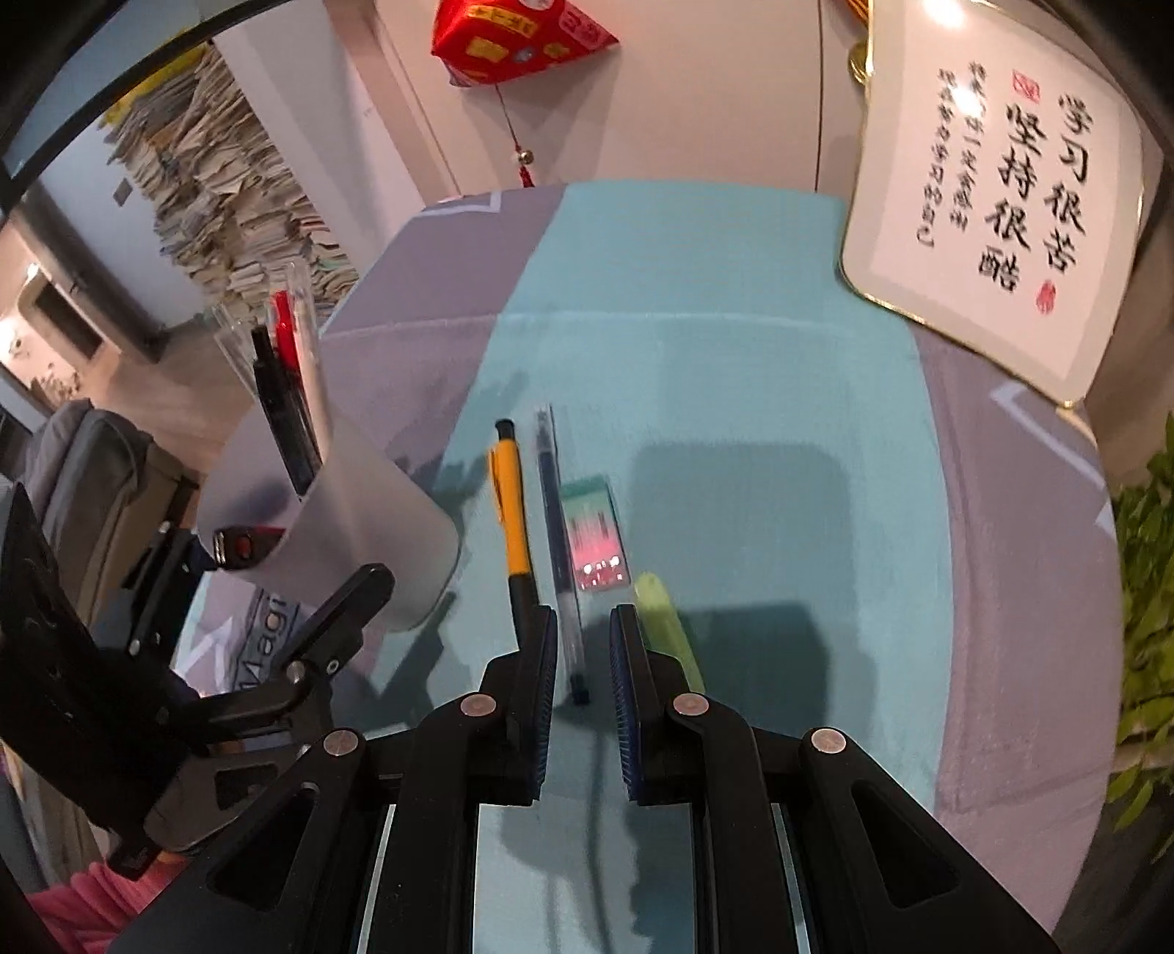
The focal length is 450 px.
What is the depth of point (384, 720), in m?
0.172
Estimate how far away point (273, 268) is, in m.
0.843
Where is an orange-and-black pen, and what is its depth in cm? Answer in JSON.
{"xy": [511, 514], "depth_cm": 19.6}
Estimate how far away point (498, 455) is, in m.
0.209
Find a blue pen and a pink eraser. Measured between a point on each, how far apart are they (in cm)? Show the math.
Blue pen: pixel (558, 544), depth ≈ 19.1 cm
Pink eraser: pixel (595, 536), depth ≈ 18.0 cm
Gap across the image ≈ 1.6 cm
Depth gap = 19.1 - 18.0 = 1.1 cm
Distance = √(gap across the image² + depth gap²) = √(1.6² + 1.1²) = 1.9 cm
